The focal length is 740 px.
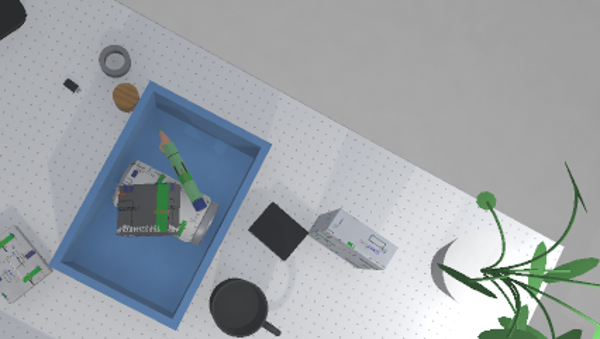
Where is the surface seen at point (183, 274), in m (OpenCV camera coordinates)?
(-0.183, 0.166, 1.154)

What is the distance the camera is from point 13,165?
3.730 feet

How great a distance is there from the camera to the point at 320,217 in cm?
117.2

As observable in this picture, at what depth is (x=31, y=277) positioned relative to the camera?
1.09 meters

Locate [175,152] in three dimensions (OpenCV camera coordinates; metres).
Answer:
(-0.186, -0.025, 1.092)

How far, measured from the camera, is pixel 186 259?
115.8 cm

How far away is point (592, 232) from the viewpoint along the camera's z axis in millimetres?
2159

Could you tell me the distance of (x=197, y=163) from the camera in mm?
1178

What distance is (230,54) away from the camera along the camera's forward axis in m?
2.06

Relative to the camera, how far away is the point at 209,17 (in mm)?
2063
